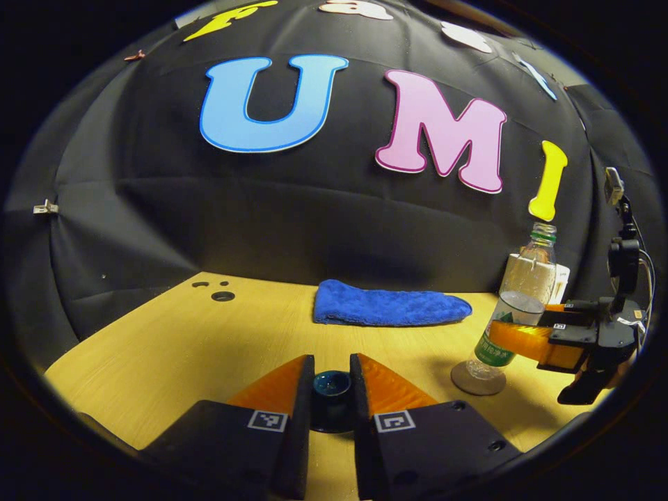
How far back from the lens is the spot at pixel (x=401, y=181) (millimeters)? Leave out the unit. 437
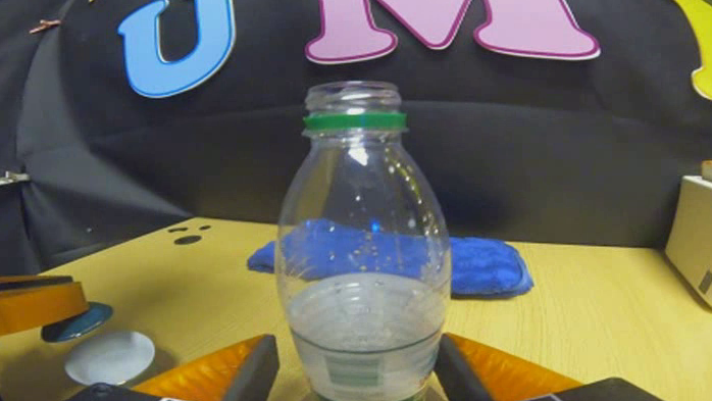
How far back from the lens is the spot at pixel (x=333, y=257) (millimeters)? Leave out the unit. 94
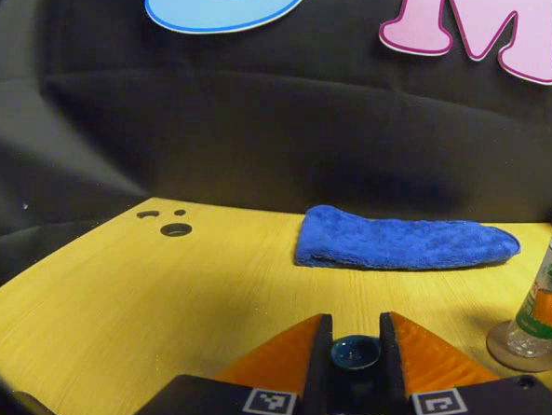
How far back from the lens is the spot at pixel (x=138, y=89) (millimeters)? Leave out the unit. 454
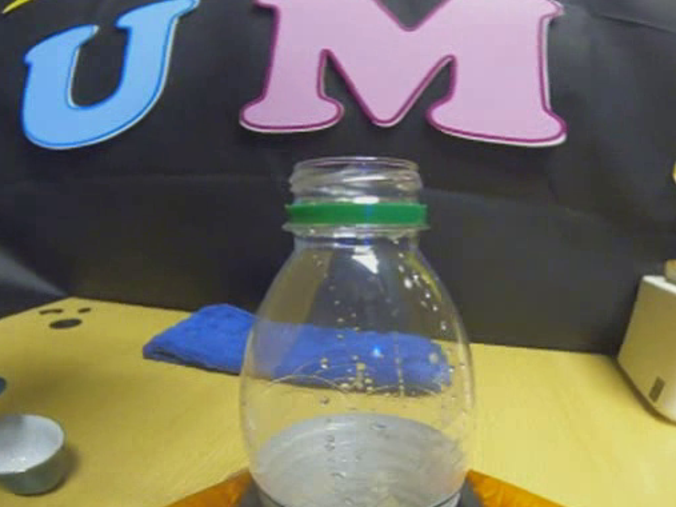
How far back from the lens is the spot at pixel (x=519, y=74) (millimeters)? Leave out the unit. 388
